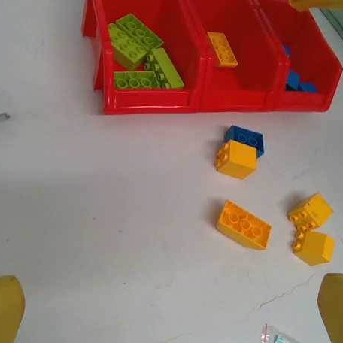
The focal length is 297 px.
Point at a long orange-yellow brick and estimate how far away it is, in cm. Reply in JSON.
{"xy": [244, 223], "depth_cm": 34.0}
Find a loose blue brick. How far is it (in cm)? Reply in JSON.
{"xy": [244, 140], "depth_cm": 39.0}
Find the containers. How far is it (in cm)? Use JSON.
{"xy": [230, 100], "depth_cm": 38.6}
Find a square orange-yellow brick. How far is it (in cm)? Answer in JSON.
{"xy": [237, 158], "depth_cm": 36.0}
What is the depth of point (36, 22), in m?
0.380
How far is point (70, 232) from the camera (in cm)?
29.0
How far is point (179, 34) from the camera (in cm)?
37.9
